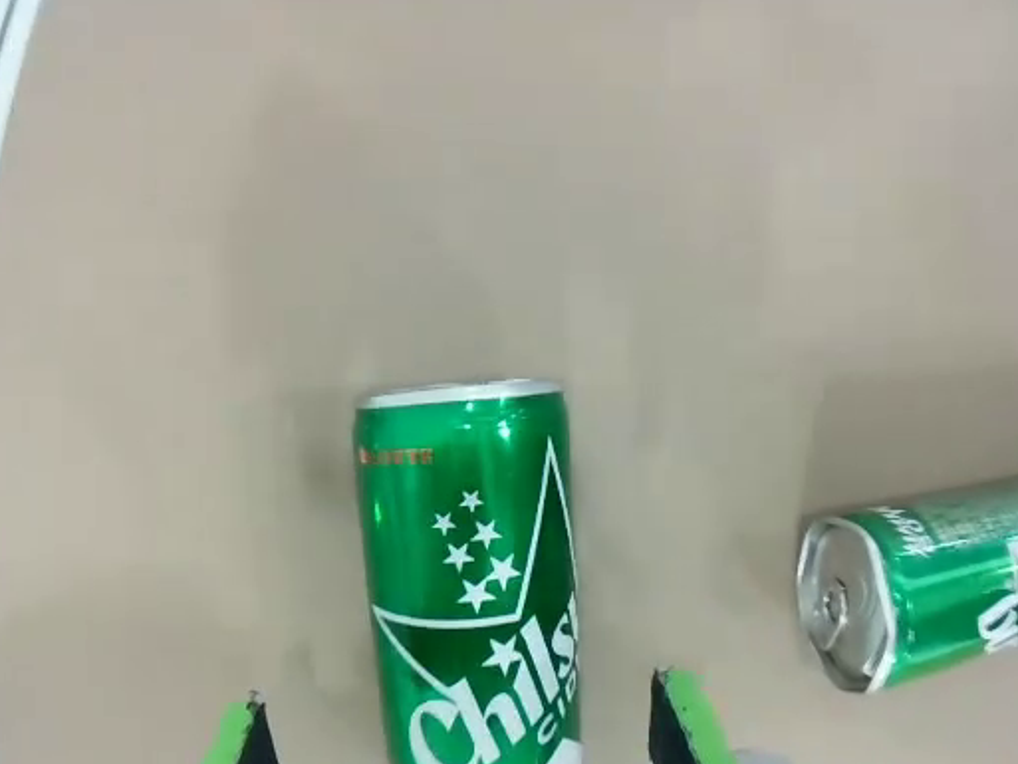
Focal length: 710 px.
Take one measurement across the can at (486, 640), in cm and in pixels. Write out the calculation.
Real size: about 4.8 cm
Edges: (377, 648), (579, 635)
Size in pixels = sqrt((579 - 377)^2 + (648 - 635)^2) = 202 px
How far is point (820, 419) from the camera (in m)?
0.202
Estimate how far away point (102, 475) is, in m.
0.193
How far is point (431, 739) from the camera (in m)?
0.160
